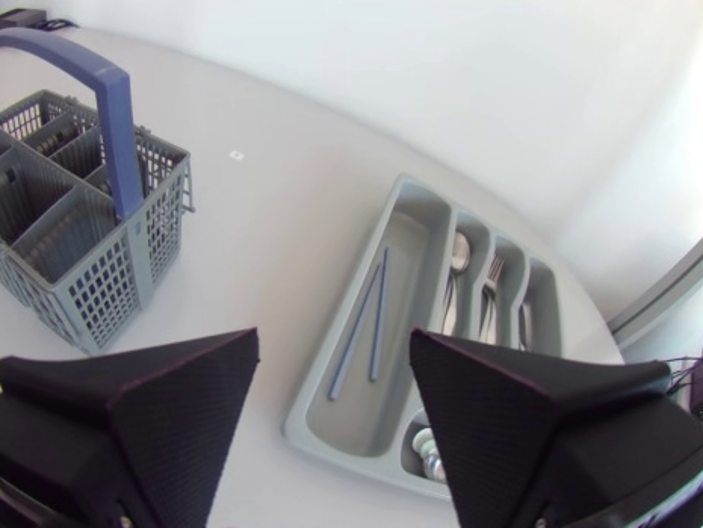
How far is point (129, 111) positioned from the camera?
0.136 meters

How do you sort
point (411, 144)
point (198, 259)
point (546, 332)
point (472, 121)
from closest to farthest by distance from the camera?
point (198, 259)
point (546, 332)
point (472, 121)
point (411, 144)

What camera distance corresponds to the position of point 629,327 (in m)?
0.521

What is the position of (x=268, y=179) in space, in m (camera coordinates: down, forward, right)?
(-0.110, 0.428, -0.108)

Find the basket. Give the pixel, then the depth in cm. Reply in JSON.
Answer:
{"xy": [64, 204], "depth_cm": 17.2}

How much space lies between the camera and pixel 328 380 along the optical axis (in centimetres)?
29.5

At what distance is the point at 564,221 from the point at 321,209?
585 millimetres

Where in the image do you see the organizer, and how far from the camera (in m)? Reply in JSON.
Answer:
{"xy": [399, 277], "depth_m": 0.406}

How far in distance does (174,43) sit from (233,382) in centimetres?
80.9

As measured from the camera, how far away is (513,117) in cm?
56.1

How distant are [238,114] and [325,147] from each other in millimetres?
156

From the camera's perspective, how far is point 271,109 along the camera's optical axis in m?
0.545

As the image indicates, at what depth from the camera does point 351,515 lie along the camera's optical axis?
0.223m

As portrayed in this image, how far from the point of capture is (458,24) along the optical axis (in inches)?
18.55

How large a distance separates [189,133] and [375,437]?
0.447 m

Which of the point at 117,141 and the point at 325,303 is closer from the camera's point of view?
the point at 117,141

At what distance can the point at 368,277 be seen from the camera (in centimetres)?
38.7

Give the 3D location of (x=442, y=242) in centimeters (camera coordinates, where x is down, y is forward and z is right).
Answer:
(-2.5, 40.4, 10.9)

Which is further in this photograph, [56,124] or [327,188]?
[327,188]
